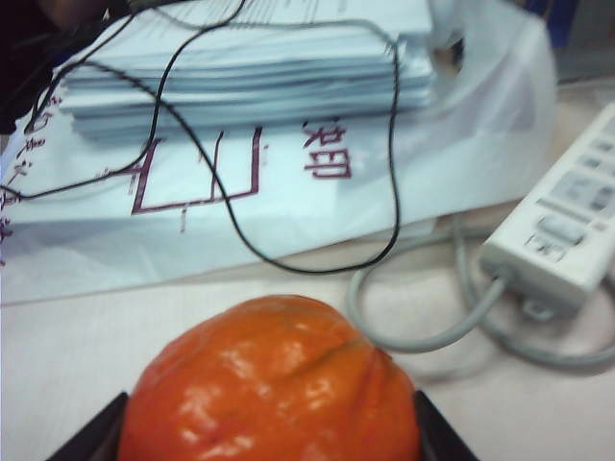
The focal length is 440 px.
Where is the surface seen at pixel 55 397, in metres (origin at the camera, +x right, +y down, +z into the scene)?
(-0.149, 0.097, 0.254)

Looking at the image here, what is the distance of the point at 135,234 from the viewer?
315mm

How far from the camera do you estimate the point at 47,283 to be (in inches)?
12.30

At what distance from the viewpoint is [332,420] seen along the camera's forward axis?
7.8 centimetres

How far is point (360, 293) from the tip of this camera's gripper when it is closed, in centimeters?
18.8

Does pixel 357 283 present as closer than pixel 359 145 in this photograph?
Yes

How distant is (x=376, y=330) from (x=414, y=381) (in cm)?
3.6

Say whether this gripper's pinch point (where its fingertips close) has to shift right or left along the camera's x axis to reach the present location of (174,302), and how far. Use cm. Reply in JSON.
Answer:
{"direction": "left", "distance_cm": 8.3}

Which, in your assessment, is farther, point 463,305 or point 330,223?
point 330,223

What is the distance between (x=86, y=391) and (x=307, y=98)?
0.25m

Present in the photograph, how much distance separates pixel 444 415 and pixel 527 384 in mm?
47

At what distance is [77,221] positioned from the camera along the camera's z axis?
0.33 metres

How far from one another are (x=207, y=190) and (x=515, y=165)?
21.6cm

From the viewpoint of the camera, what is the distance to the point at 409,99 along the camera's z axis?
332mm

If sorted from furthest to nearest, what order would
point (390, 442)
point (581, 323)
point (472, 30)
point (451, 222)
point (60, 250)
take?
point (472, 30), point (60, 250), point (451, 222), point (581, 323), point (390, 442)

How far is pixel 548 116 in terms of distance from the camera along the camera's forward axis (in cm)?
31.6

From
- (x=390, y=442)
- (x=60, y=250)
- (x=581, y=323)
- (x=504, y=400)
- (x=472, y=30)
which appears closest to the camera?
(x=390, y=442)

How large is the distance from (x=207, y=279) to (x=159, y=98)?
0.522 feet

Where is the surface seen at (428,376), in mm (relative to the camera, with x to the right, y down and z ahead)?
(62, 79, 237)

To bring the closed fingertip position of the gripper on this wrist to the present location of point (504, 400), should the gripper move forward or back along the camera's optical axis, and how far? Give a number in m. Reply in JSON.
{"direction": "forward", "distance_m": 0.128}

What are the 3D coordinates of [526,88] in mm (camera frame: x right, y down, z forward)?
(147, -97, 303)

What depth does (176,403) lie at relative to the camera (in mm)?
80

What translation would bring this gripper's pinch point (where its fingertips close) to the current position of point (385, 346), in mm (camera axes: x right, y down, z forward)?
(48, 26, 140)

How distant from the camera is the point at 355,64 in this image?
0.33 metres

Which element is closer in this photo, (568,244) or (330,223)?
(568,244)

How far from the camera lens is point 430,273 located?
28.4cm

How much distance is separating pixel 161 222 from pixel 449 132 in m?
0.21
